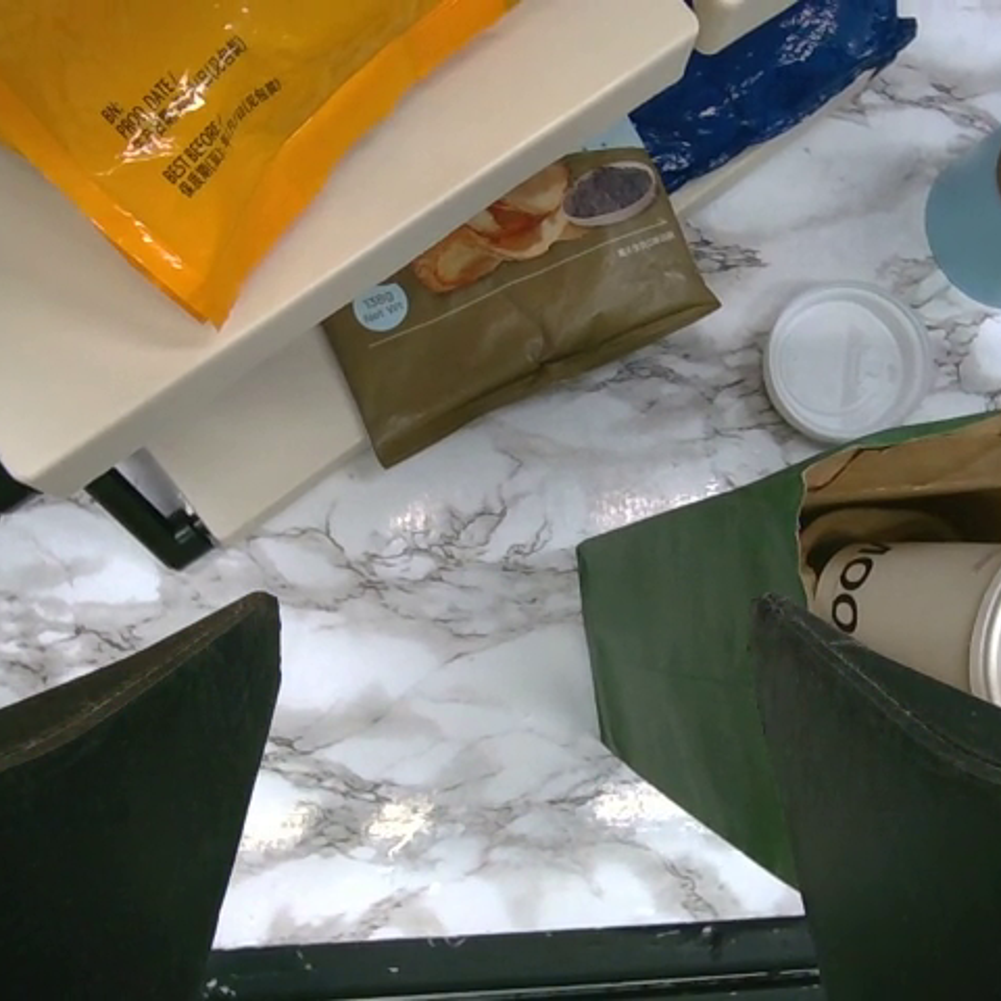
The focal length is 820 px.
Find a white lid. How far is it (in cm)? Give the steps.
Location: (847, 359)
Edges: (768, 386), (924, 334)
Size in pixels = sqrt((924 - 768)^2 + (386 - 334)^2) = 164 px
Real size ≈ 9.8 cm
Depth = focal length * real size / size in pixels = 820 * 9.8 / 164 = 49.0 cm
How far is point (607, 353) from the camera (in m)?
0.419
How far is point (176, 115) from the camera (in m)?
0.166
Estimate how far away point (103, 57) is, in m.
0.161
